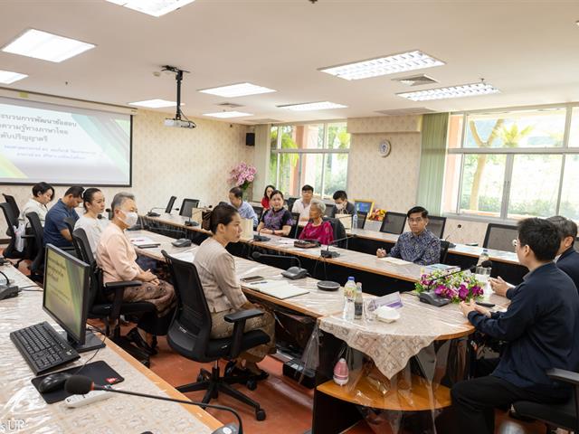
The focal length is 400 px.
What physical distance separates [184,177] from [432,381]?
8320mm

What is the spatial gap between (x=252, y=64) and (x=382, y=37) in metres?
1.66

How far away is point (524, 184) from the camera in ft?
21.7

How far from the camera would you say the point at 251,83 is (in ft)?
17.9

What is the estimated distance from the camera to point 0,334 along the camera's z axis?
1765 mm

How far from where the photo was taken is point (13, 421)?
3.77 feet

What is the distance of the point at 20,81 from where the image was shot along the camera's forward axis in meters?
6.10

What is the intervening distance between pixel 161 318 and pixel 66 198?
2.34 metres

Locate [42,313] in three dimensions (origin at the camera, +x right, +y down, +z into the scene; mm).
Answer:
(-1275, 497, 2037)

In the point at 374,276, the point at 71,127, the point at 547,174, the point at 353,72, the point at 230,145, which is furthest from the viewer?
the point at 230,145

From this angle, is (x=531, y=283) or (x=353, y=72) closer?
(x=531, y=283)

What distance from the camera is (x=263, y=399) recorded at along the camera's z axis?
8.65 ft

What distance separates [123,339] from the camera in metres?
3.25

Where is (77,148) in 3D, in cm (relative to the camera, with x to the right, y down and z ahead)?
(-419, -135, 782)

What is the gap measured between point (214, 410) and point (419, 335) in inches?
54.4

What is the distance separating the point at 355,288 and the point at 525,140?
18.6ft

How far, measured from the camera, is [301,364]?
2871 mm

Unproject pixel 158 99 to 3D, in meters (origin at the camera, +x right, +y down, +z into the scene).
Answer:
(-2.33, -2.09, 7.05)

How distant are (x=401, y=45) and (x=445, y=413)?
118 inches

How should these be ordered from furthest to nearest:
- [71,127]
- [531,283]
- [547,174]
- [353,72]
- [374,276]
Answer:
[71,127], [547,174], [353,72], [374,276], [531,283]

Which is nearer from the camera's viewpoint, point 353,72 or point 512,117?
point 353,72

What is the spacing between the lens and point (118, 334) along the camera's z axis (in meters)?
3.16
